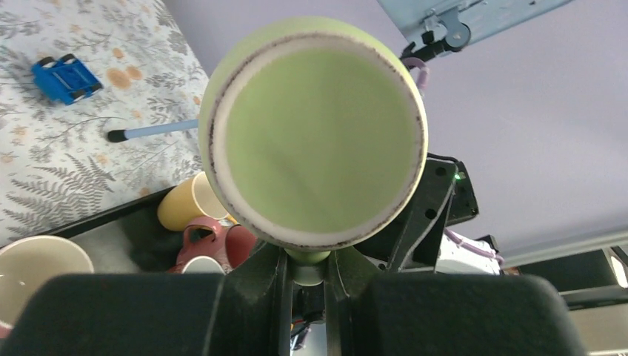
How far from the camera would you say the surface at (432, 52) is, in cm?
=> 45.5
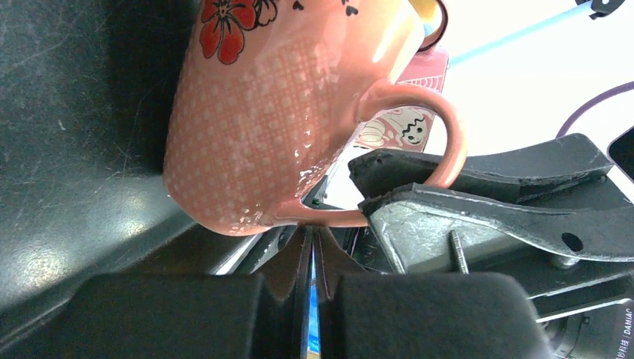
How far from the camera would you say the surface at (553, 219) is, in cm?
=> 11.8
